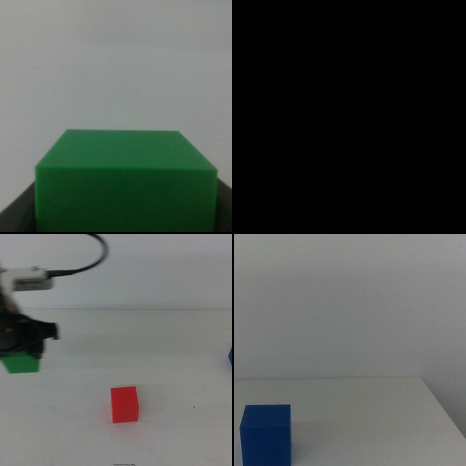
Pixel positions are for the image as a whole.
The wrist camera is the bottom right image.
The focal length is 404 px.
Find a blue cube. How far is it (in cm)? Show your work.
Location: (265, 435)
Edge pixels: (240, 436), (290, 436)
Span in pixels = 290 - 240 = 50 px
Real span ≈ 5.0 cm
Distance = focal length · real span / span in pixels = 404 · 5.0 / 50 = 40.4 cm
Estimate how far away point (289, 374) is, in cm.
65.6
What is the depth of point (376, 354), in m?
0.649
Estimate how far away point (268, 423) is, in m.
0.410
